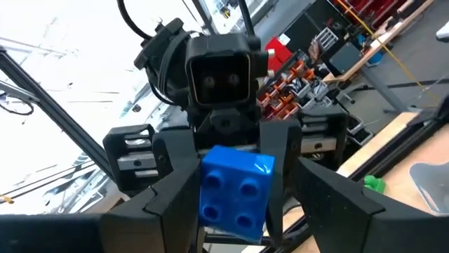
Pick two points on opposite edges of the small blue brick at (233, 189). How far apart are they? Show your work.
Actual size: about 3.9 cm
Endpoints: (226, 231), (240, 151)
Size in the image = sqrt((240 - 226)^2 + (231 - 151)^2) = 81 px
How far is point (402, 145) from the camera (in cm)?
58.6
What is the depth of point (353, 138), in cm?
213.6
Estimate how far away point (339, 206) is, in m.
0.07
